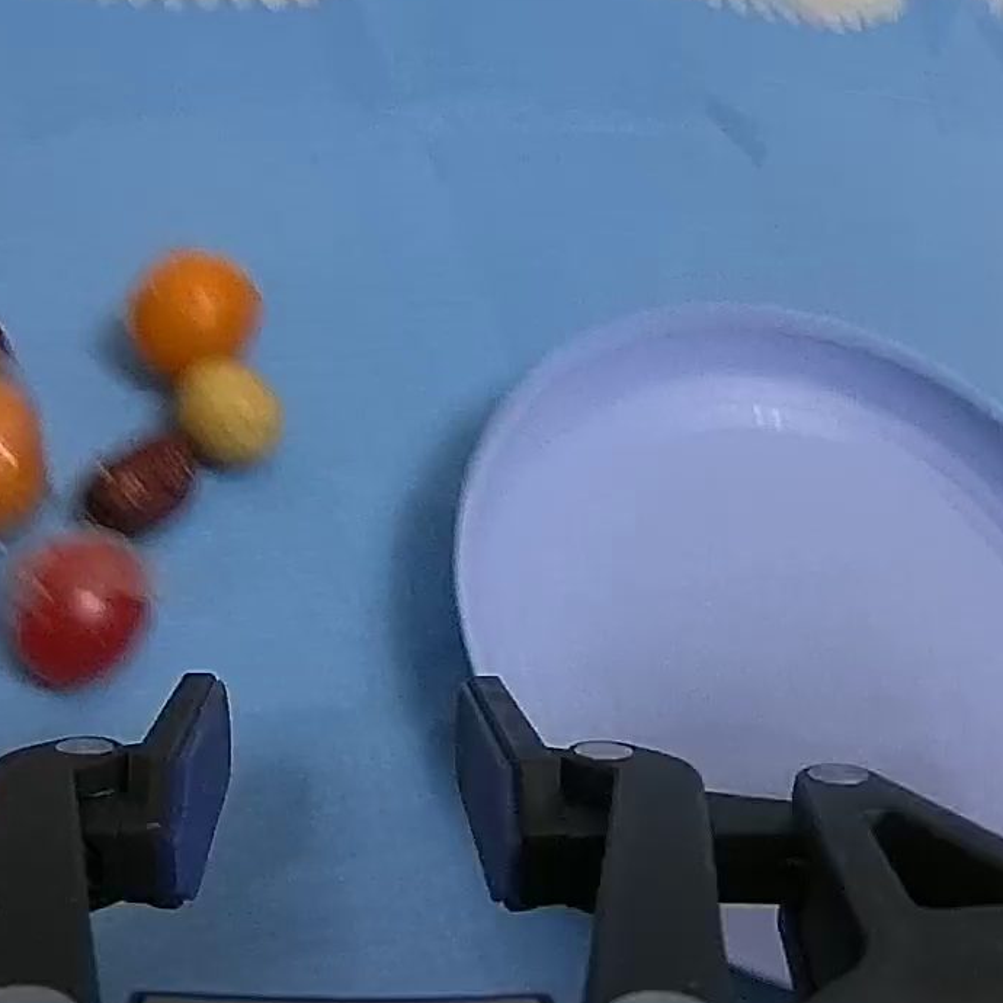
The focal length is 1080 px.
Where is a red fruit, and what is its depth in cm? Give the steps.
Pixel: (76, 592)
Edges: (10, 641), (145, 574)
Apparent size = √((145 - 10)² + (641 - 574)²) = 151 px
True size ≈ 3.3 cm
Distance = focal length × true size / apparent size = 1080 × 3.3 / 151 = 23.6 cm
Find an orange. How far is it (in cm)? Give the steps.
Pixel: (198, 303)
Edges: (130, 329), (256, 288)
Apparent size = √((256 - 130)² + (329 - 288)²) = 133 px
True size ≈ 3.5 cm
Distance = focal length × true size / apparent size = 1080 × 3.5 / 133 = 28.4 cm
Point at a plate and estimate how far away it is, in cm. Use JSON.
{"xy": [755, 545], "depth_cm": 26.0}
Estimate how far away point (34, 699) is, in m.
0.22
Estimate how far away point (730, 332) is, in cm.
28.1
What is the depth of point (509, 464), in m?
0.25
